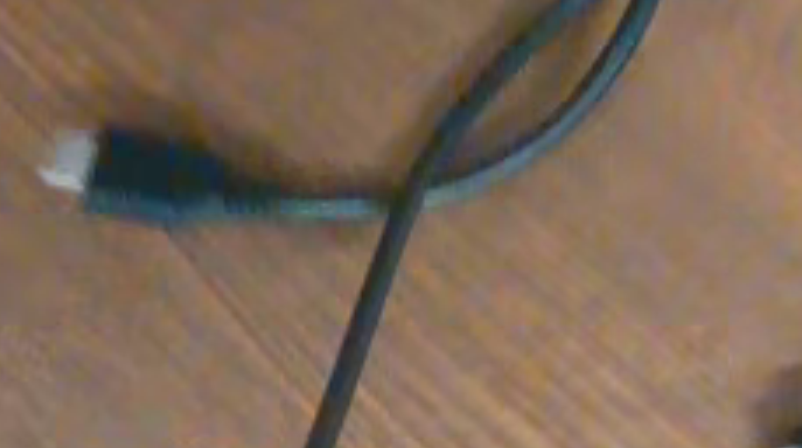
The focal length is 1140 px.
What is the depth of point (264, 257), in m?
0.254
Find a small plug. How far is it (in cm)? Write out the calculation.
Position in the image: (134, 176)
Edge pixels: (52, 161), (252, 196)
Apparent size = √((252 - 52)² + (196 - 161)²) = 203 px
Physical size ≈ 4.7 cm
Distance = focal length · physical size / apparent size = 1140 · 4.7 / 203 = 26.4 cm
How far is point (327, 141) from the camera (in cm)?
25.3
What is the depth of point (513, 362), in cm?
24.5
